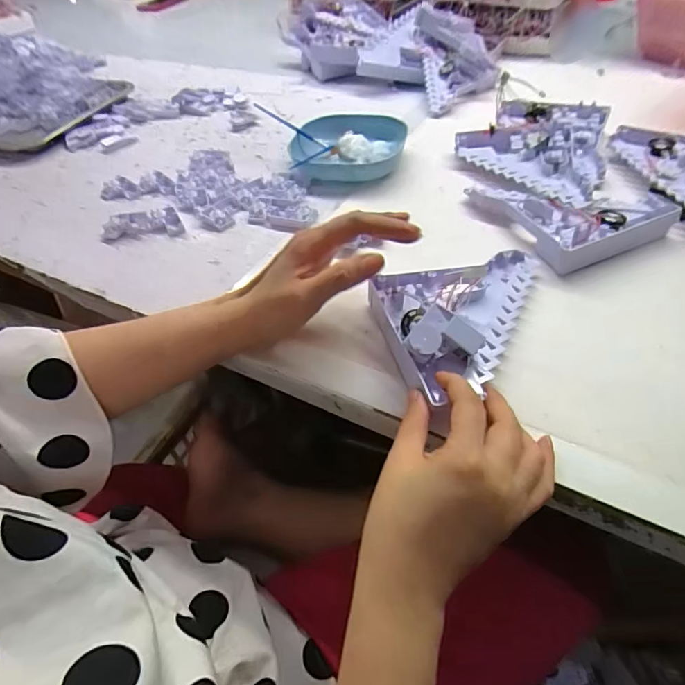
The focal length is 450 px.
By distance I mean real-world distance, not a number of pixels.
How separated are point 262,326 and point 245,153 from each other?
39.2 centimetres

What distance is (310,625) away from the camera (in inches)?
14.59

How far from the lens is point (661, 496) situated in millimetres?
267

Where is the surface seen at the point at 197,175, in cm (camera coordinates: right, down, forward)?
(-18.0, -20.8, 56.5)

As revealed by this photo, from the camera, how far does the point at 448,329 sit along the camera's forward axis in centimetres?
31.3

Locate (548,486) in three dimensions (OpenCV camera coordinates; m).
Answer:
(0.124, 0.086, 0.267)

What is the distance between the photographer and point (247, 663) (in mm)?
318

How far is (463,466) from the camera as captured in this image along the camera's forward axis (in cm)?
23.4

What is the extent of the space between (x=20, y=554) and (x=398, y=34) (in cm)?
84.1

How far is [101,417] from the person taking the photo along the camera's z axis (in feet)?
1.134

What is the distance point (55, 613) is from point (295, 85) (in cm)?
79.9

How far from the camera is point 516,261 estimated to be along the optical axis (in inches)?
15.77

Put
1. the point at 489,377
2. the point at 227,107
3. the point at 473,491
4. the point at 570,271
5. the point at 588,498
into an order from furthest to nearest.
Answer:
the point at 227,107 > the point at 570,271 > the point at 489,377 > the point at 588,498 > the point at 473,491

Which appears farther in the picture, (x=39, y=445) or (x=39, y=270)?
(x=39, y=270)

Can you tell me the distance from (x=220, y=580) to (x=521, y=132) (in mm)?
572

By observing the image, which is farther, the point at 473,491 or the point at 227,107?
the point at 227,107

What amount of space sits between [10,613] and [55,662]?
32mm

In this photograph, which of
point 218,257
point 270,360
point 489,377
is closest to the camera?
point 489,377

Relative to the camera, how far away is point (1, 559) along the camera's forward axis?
0.217 metres

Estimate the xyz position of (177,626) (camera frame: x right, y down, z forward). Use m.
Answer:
(-0.098, 0.169, 0.269)

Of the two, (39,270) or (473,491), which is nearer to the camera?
(473,491)

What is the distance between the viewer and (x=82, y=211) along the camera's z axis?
21.39 inches

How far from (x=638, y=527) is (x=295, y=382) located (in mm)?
248
